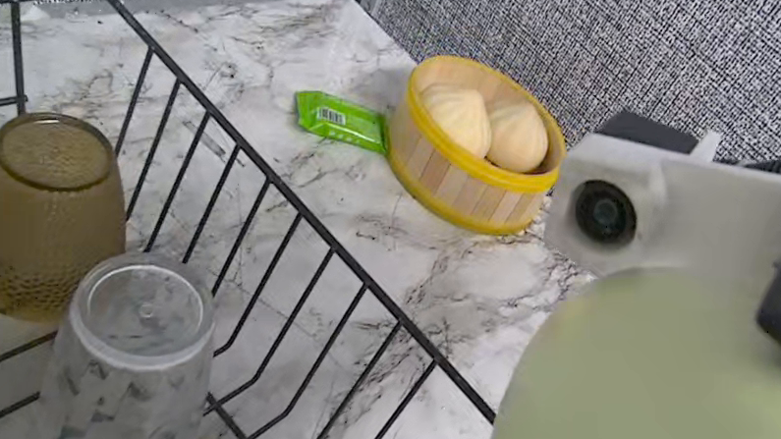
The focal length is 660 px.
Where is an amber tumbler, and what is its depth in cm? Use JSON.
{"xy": [46, 192], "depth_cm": 29.7}
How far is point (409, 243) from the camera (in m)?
0.527
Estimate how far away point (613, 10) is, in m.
0.633
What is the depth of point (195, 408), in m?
0.320
